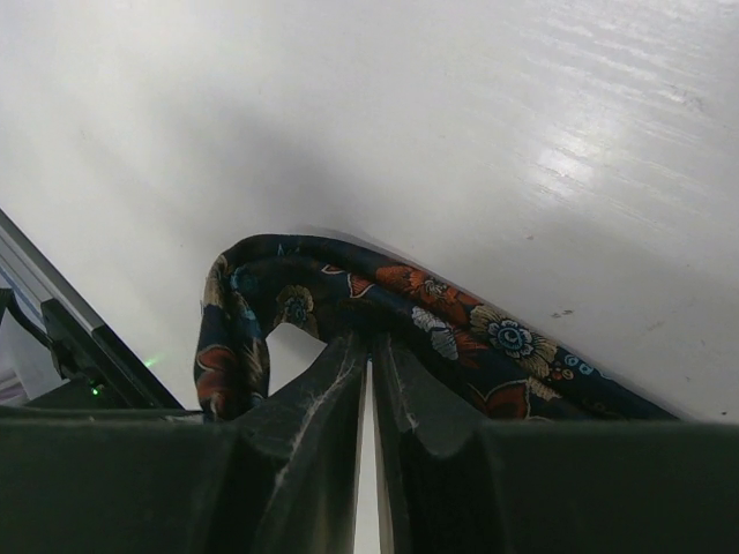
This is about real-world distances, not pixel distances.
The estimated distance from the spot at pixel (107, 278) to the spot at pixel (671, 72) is 30.4 cm.
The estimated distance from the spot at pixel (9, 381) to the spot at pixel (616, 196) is 68.5 cm.
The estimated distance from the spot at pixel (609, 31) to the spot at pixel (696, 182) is 3.2 cm.
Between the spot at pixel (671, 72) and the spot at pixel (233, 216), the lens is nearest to the spot at pixel (671, 72).
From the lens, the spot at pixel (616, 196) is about 9.8 cm away.
